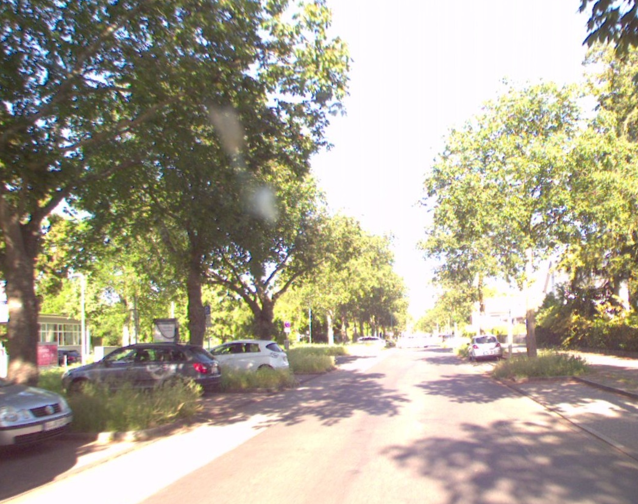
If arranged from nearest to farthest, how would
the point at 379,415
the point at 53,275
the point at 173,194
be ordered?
the point at 379,415
the point at 53,275
the point at 173,194

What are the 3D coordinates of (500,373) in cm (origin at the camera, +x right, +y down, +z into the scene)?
(637, 412, 1944)

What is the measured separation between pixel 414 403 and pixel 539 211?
1121 centimetres

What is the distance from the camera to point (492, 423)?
9579mm

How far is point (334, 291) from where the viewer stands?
4740 centimetres

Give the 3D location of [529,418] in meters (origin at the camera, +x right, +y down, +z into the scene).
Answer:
(3.84, 2.96, 9.96)

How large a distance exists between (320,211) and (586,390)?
16.4 metres

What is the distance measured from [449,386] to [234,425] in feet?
24.8

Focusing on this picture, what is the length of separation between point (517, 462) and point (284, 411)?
282 inches

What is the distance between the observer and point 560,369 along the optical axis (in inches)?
687

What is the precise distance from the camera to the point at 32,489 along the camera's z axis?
715cm

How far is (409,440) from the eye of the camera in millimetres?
8122

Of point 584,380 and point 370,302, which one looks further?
point 370,302

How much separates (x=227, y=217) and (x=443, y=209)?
7.29 meters

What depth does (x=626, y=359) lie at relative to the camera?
22.2m

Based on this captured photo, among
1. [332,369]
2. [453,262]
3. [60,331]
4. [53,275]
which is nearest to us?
[53,275]

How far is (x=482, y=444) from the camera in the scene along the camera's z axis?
771 centimetres

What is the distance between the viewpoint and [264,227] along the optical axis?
65.5 ft

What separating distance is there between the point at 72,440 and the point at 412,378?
40.0 feet

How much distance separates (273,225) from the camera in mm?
20204

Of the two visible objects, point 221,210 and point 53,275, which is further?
point 221,210

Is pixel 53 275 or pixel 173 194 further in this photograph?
pixel 173 194

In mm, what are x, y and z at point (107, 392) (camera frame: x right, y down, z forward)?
(-3597, 2477, 11076)
